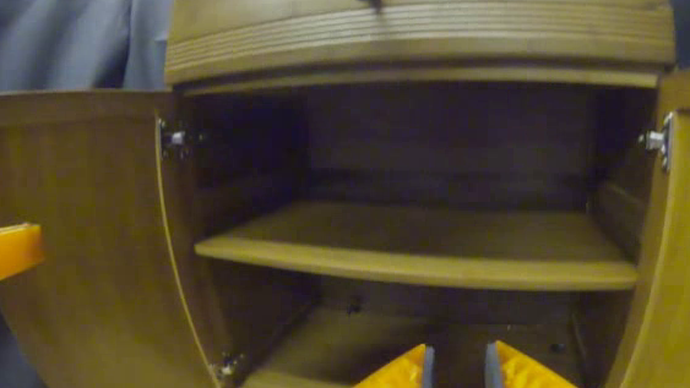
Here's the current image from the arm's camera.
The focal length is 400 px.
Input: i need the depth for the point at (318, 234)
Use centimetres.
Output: 51.5
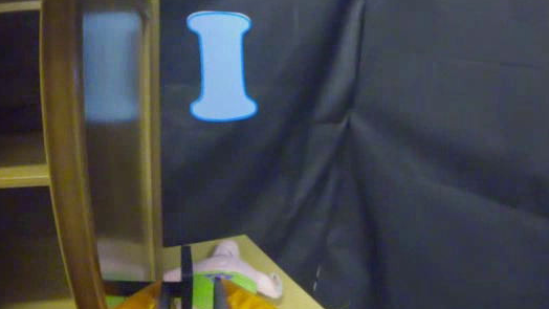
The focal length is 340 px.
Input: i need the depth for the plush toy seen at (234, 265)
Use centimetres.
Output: 66.9
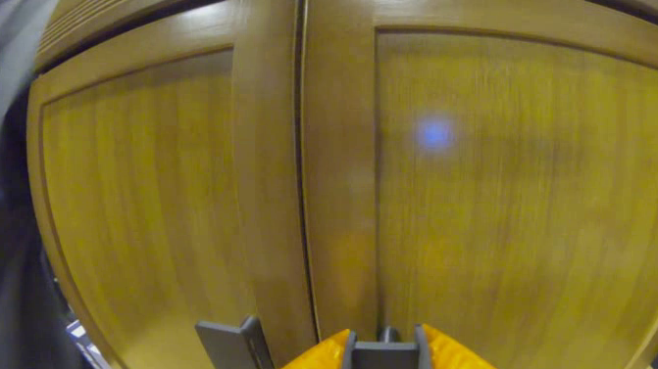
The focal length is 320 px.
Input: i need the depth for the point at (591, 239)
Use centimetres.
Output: 11.3
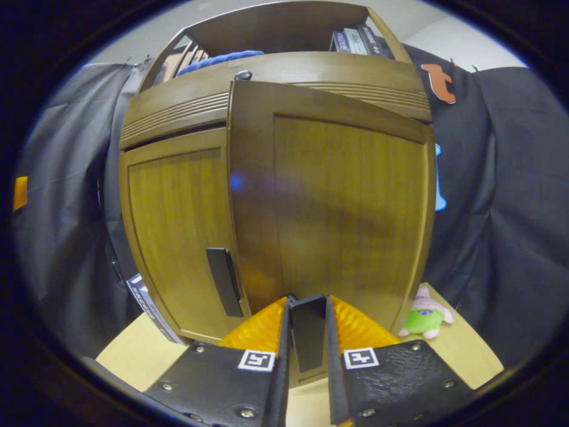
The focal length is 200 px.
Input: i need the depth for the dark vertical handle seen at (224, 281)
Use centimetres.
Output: 26.5
